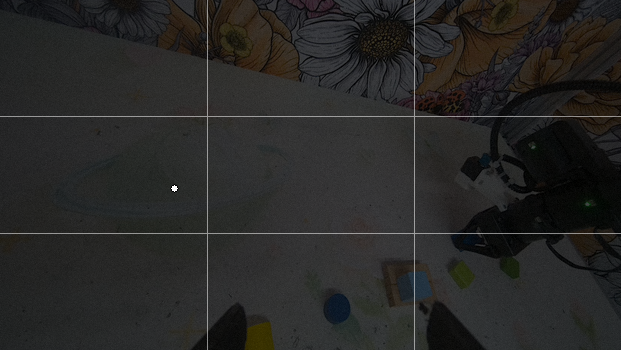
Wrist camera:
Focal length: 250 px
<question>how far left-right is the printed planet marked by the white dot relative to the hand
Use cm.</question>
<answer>Left by 20.8 centimetres</answer>
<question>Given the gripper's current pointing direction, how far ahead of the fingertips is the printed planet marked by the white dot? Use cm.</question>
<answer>Around 22.5 centimetres</answer>
